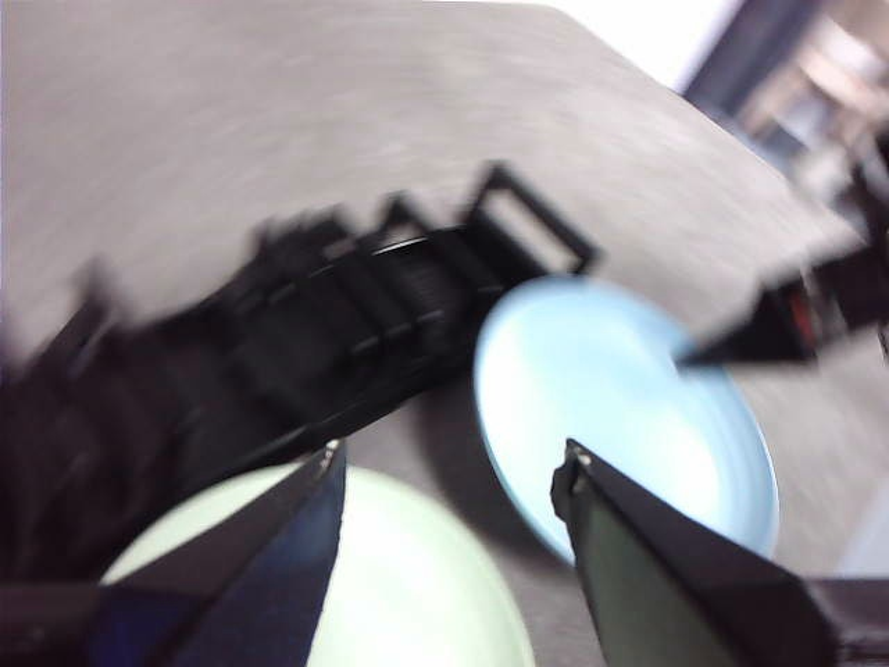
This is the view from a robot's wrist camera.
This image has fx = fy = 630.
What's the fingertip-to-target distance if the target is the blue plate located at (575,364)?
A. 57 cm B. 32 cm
B
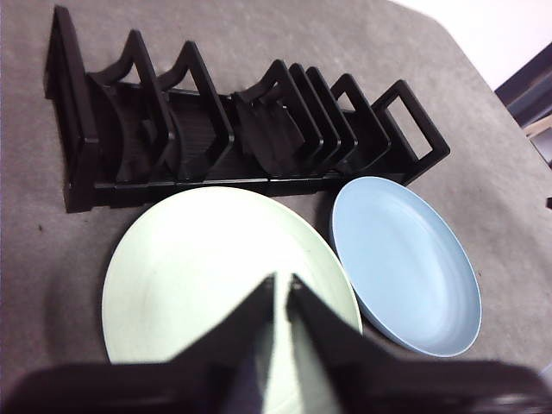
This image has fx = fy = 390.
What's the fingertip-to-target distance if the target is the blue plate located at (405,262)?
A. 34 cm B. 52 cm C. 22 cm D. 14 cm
A
